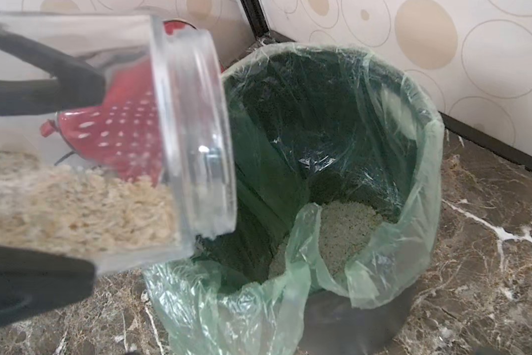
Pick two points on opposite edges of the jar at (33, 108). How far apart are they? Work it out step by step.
Physical size: about 5.9 cm
Endpoints: (33, 14), (33, 249)
Apparent size = 249 - 14 = 235 px
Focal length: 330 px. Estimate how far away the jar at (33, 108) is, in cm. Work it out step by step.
Depth = focal length * physical size / apparent size = 330 * 5.9 / 235 = 8.3 cm
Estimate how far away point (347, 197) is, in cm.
43.0
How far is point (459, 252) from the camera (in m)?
0.407
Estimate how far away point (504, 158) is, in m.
0.463
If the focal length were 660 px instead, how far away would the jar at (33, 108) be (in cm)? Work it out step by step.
Depth = focal length * physical size / apparent size = 660 * 5.9 / 235 = 16.6 cm
